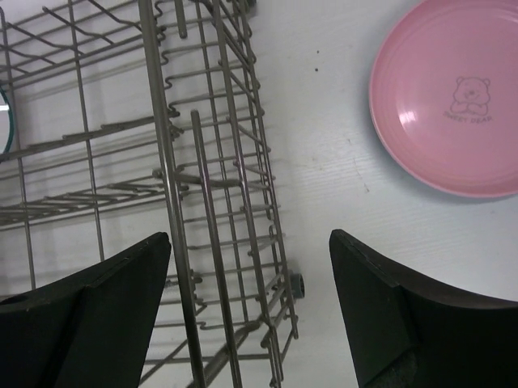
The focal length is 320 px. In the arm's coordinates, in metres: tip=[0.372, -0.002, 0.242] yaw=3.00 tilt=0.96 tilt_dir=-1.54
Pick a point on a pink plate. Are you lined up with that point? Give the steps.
Pink plate: pixel (445, 78)
Going straight down, the gripper lands at: (304, 226)
Gap right in the picture ≈ 0.144 m
Gap up in the picture ≈ 0.144 m
Picture right, in the arm's axes = (cos(yaw), sin(yaw)) = (cos(3.00), sin(3.00)) = (-0.990, 0.141)
Picture up, in the arm's axes = (-sin(yaw), cos(yaw)) = (-0.141, -0.990)
Move = gap right × picture right + gap up × picture up = 0.144 × (-0.990, 0.141) + 0.144 × (-0.141, -0.990) = (-0.163, -0.122) m
Goal = tip + move = (0.372, -0.002) + (-0.163, -0.122) = (0.209, -0.124) m
Distance to move = √((-0.163)² + (-0.122)²) = 0.204 m
Lined up (within 0.02 m)? 0.204 ≥ 0.02, so no
